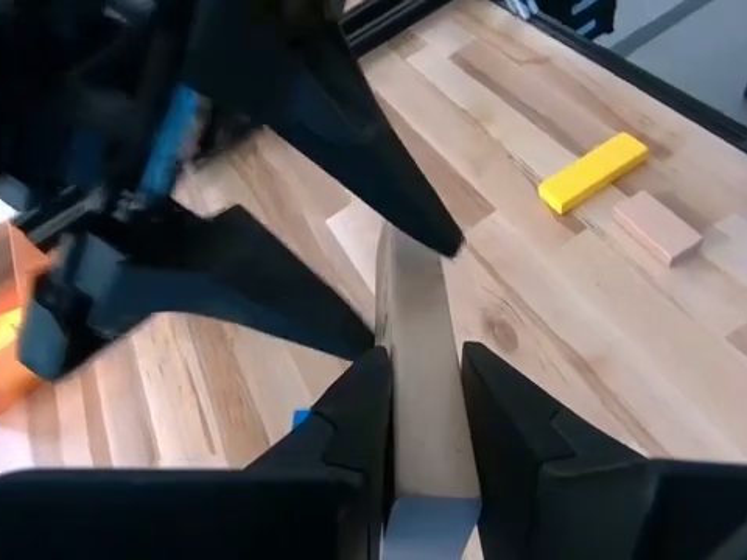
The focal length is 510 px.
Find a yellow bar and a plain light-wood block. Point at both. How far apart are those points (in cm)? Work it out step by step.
Yellow bar: pixel (618, 154), depth ≈ 42.5 cm
Plain light-wood block: pixel (657, 227), depth ≈ 38.2 cm
Offset in the image plane ≈ 6.7 cm
Depth offset = 42.5 − 38.2 = 4.3 cm
Straight-line distance = √(offset in the image plane² + depth offset²) = √(6.7² + 4.3²) = 8.0 cm
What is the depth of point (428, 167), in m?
0.499
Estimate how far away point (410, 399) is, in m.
0.089
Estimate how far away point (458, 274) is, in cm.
42.6
